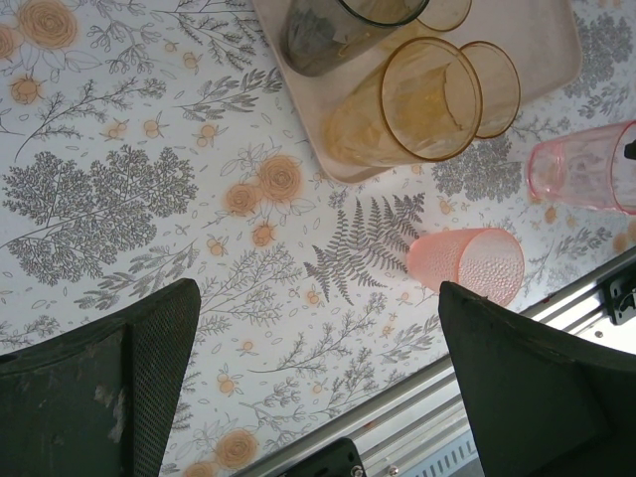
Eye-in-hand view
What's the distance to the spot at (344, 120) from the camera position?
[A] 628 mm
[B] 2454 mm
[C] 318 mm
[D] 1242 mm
C

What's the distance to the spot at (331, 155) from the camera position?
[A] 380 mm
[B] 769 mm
A

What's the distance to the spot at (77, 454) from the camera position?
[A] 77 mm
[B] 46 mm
A

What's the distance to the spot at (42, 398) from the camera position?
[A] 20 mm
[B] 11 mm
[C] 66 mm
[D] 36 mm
C

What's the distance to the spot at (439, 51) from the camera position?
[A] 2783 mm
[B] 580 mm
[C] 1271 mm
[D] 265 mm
D

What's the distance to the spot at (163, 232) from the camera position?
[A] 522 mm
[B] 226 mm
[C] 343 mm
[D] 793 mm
C

